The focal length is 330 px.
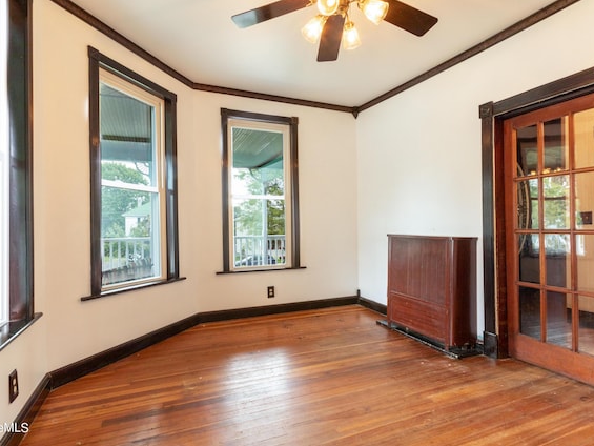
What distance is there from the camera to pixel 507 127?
107 inches

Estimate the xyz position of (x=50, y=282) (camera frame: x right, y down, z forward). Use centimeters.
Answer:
(-160, 38, 209)

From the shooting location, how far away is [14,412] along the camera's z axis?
5.28ft

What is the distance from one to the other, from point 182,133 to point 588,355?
12.3 ft

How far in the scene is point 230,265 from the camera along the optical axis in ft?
12.2

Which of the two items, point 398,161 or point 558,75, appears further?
point 398,161

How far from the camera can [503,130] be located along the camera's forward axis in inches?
108

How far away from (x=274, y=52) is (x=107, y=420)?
293cm

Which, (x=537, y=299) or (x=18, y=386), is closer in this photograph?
(x=18, y=386)

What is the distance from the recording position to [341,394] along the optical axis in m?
2.11

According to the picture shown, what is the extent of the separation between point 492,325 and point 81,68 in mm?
3697

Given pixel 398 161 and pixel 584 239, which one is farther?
pixel 398 161

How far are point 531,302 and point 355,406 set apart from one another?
1.63m

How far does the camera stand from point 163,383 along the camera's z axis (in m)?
2.24

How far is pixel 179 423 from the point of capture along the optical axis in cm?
179

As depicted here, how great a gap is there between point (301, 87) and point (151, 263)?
2.42 meters

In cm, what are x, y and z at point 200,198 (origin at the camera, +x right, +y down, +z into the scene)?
(-104, -27, 352)

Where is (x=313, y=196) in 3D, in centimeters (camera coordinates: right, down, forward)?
(21, -34, 414)

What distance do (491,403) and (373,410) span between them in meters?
0.73

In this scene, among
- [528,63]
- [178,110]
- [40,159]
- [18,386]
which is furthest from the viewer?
[178,110]

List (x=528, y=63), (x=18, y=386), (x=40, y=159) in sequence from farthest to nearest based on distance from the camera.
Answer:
1. (x=528, y=63)
2. (x=40, y=159)
3. (x=18, y=386)

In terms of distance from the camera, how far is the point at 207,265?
3.58m

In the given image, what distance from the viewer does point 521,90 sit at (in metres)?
2.53
